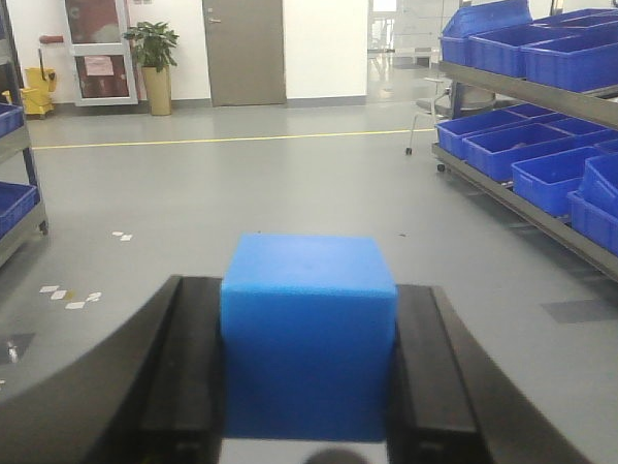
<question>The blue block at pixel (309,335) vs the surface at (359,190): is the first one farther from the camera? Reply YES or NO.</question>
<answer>NO</answer>
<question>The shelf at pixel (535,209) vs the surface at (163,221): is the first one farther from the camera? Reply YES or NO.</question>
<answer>NO</answer>
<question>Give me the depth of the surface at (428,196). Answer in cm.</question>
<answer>300.1 centimeters</answer>
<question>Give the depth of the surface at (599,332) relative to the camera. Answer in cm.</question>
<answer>181.5 centimeters</answer>
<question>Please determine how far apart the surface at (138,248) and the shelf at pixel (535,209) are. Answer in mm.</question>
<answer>1825 millimeters</answer>
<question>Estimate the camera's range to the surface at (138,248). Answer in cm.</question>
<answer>245.8 centimeters</answer>
